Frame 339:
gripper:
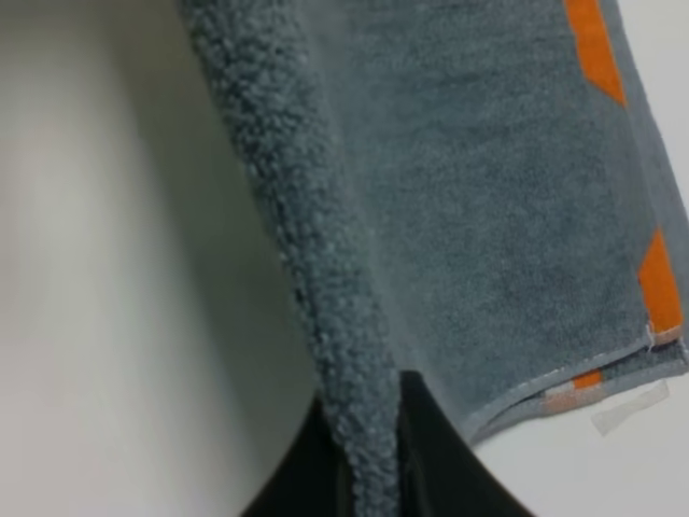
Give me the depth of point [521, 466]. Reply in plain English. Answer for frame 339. The camera is 0.284 m from point [521, 466].
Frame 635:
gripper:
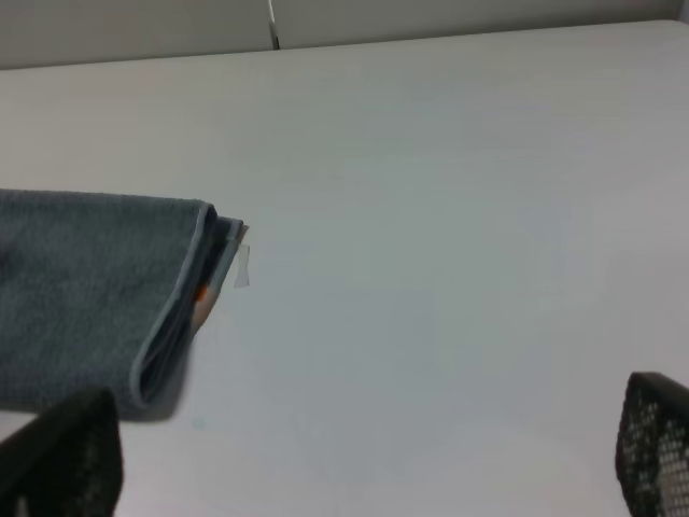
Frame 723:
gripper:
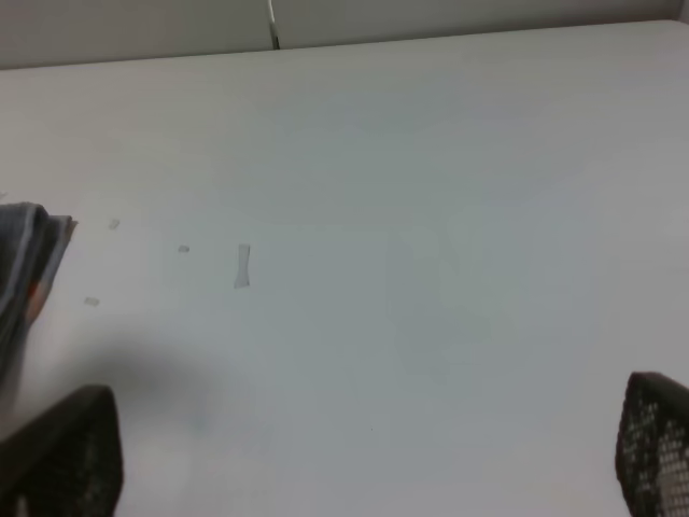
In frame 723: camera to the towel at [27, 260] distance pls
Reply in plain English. 0.484 m from the camera.
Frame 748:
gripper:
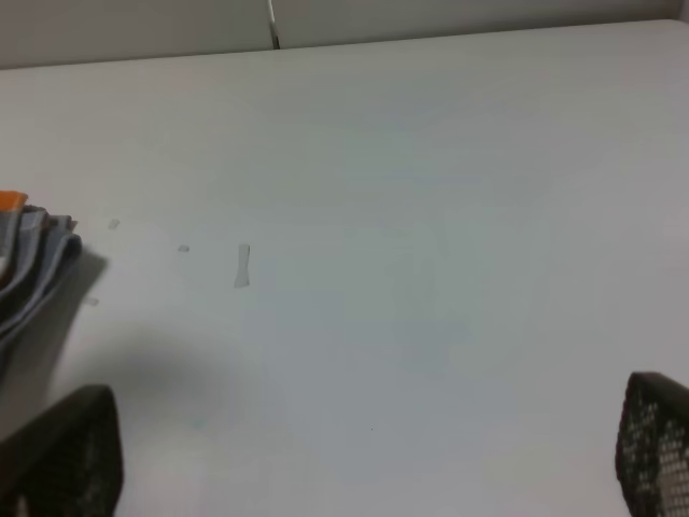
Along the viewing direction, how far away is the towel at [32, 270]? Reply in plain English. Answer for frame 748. Its depth is about 0.441 m.
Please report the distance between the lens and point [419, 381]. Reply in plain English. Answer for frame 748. Around 0.410 m.
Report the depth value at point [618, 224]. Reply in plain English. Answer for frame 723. That's 0.485 m.
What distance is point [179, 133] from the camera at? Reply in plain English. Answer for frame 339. I'd estimate 0.266 m.
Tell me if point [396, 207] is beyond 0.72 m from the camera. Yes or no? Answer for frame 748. no
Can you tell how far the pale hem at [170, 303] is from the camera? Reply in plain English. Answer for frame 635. Maybe 0.433 m.
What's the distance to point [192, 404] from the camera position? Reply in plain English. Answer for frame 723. Roughly 0.410 m.
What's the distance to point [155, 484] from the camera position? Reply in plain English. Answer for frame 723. Roughly 0.378 m.
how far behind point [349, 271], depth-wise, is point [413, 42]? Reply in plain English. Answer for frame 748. Point [413, 42] sits 0.191 m further back.
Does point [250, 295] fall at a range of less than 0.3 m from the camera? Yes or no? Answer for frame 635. no
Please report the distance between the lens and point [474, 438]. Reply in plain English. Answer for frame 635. Estimated at 0.383 m.
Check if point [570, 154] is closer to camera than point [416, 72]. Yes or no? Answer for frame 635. yes
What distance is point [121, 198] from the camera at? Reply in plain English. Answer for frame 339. Around 0.261 m.
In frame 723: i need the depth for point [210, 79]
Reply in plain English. 0.639 m, roughly.
